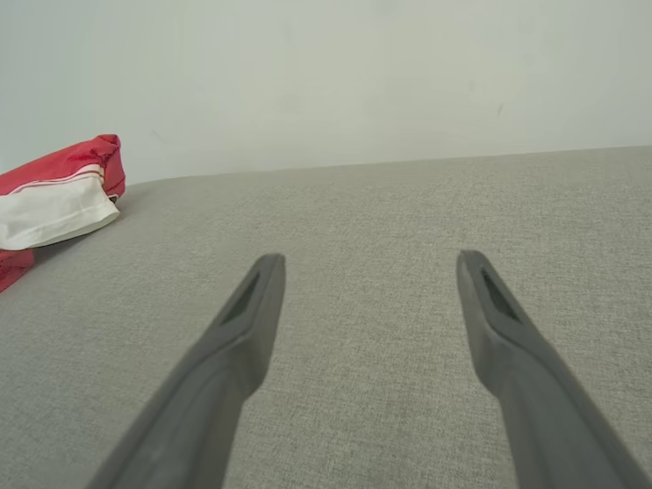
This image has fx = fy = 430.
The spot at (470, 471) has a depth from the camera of 6.4 in.
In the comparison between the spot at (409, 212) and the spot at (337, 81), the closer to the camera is the spot at (409, 212).
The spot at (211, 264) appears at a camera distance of 13.8 in.
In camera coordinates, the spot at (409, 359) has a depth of 8.4 in.
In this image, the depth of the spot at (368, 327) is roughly 9.5 in.
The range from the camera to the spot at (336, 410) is 8.1 in.
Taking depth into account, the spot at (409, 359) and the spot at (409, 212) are 5.8 in apart.
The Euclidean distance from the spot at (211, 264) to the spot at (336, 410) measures 7.2 in.
